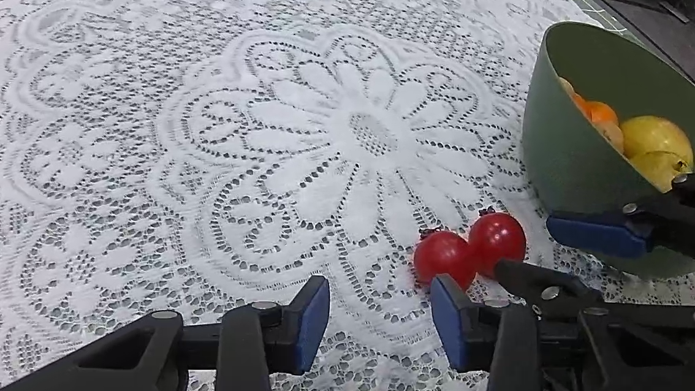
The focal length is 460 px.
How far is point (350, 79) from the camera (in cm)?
31.5
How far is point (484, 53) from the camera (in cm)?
39.9
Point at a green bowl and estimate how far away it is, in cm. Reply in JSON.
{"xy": [577, 173], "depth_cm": 22.4}
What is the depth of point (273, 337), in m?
0.099
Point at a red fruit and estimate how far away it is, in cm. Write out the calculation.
Position in the image: (440, 253)
Opposite edges: (414, 253), (474, 263)
Size in the image = sqrt((474 - 414)^2 + (263 - 253)^2) = 61 px
Real size ≈ 2.8 cm
Depth = focal length * real size / size in the image = 460 * 2.8 / 61 = 21.1 cm
